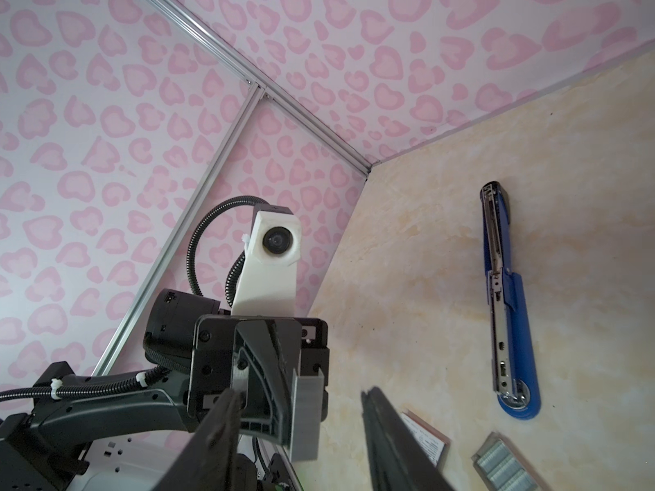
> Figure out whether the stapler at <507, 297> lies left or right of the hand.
From what I can see, right.
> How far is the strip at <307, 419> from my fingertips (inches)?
The strip at <307, 419> is 1.4 in away.
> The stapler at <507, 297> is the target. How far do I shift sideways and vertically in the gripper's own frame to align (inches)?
It's 9.7 in right and 4.1 in down in the gripper's frame.
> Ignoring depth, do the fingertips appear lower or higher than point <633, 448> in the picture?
In the picture, the fingertips appear higher than point <633, 448>.
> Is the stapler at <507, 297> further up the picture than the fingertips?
Yes.
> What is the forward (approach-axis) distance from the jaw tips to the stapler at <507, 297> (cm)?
Approx. 19.5 cm.
